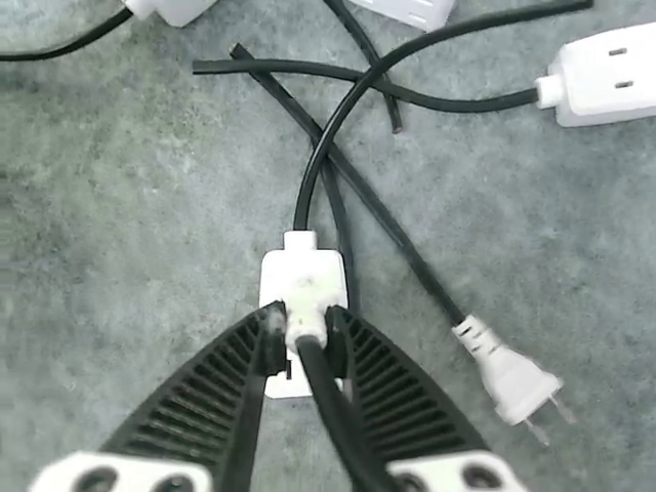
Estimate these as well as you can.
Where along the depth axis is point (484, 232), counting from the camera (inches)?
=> It's 7.1 in away.
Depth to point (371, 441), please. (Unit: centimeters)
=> 8.6 cm.
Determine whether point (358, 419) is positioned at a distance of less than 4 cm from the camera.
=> No.
